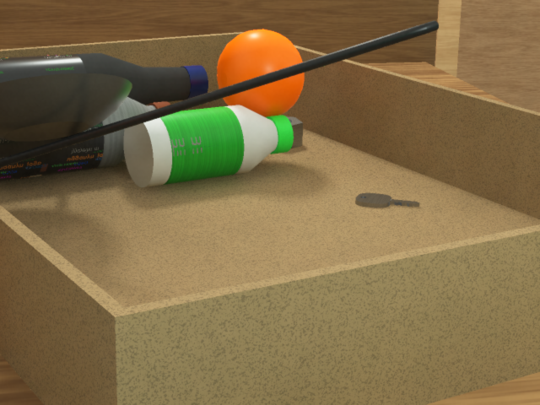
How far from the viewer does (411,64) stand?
1378 mm

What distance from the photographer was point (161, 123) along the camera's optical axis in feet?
2.704

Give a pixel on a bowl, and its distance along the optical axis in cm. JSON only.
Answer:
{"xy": [58, 105], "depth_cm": 71.7}

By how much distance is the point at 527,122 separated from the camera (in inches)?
30.67

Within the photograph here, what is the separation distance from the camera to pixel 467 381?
1.743ft

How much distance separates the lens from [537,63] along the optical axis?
436.2 centimetres

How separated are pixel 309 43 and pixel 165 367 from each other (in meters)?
0.955

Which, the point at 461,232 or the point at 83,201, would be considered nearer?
the point at 461,232

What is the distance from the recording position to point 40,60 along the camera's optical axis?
2.949ft

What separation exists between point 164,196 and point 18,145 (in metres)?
0.113

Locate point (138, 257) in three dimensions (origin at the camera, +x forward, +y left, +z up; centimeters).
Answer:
(69.5, 8.1, -3.4)

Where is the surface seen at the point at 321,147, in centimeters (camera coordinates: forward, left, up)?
(96.7, -4.5, 4.7)

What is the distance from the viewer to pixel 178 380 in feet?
1.461

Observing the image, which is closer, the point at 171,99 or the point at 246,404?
the point at 246,404

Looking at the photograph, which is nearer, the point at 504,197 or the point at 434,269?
the point at 434,269

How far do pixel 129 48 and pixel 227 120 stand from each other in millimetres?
233

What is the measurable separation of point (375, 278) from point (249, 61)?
1.359 feet

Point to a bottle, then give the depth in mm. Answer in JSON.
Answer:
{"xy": [202, 144], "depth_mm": 833}

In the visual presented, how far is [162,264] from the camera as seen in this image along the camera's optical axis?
684 millimetres
